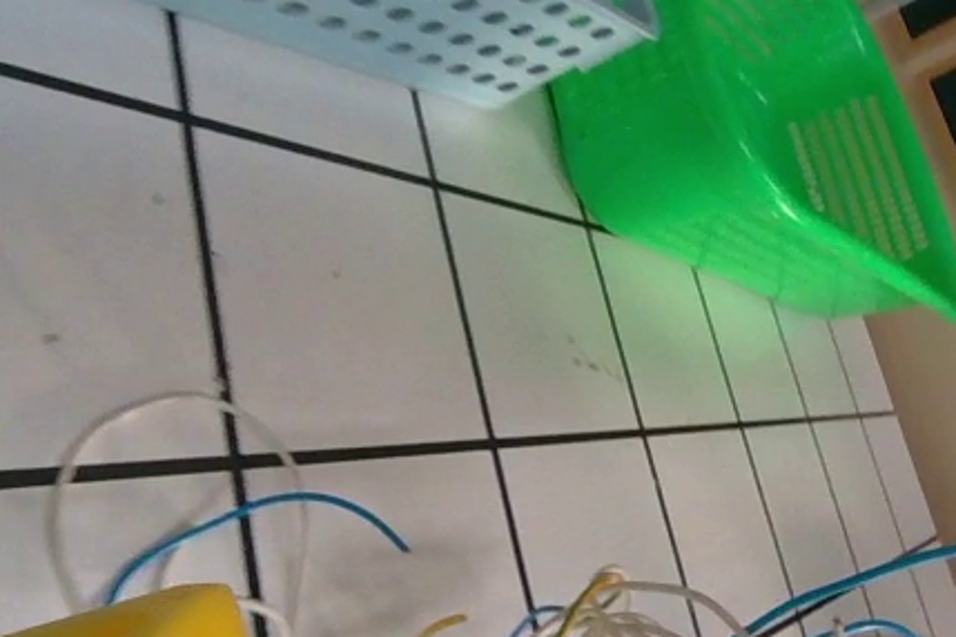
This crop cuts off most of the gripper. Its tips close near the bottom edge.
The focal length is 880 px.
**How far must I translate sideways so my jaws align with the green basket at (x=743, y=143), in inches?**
Close to 2.1 inches to the right.

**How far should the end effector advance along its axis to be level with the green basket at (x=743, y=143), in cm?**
It's 25.7 centimetres.

